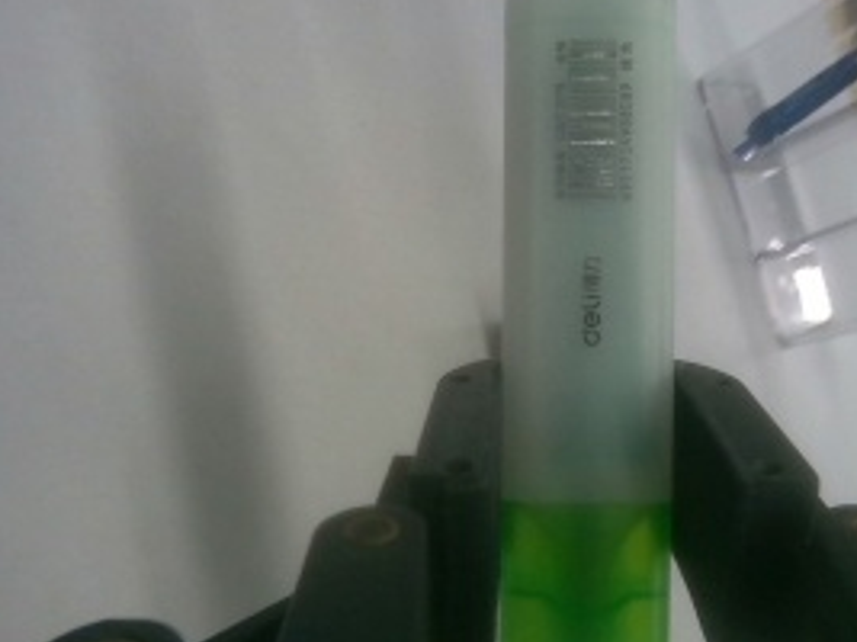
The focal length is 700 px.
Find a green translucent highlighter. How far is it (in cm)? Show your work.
Pixel: (592, 30)
Opposite edges: (504, 368), (671, 369)
Apparent span = sqrt((671 - 504)^2 + (369 - 368)^2) = 167 px
Actual span ≈ 2.0 cm
Distance = focal length * actual span / apparent span = 700 * 2.0 / 167 = 8.4 cm
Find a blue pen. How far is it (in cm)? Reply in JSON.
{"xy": [781, 120], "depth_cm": 28.4}
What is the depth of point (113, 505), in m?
0.132
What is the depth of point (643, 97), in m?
0.081
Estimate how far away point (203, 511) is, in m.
0.143
